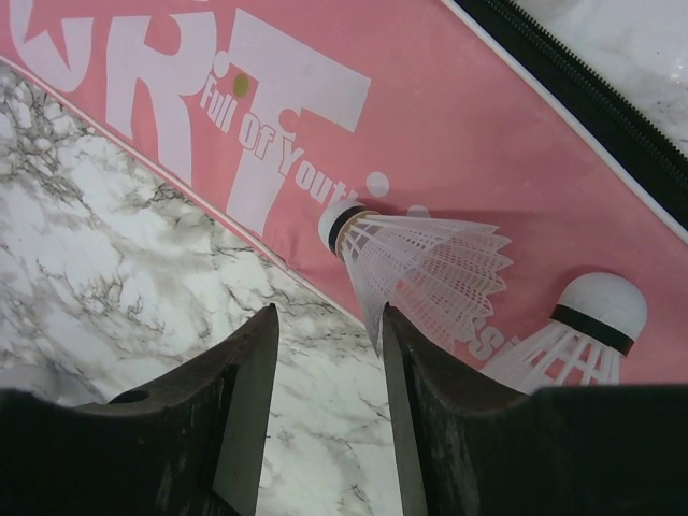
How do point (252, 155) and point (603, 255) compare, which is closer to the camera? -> point (603, 255)
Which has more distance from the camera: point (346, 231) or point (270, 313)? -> point (346, 231)
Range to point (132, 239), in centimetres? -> 32.2 cm
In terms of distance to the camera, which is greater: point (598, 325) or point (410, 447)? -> point (598, 325)
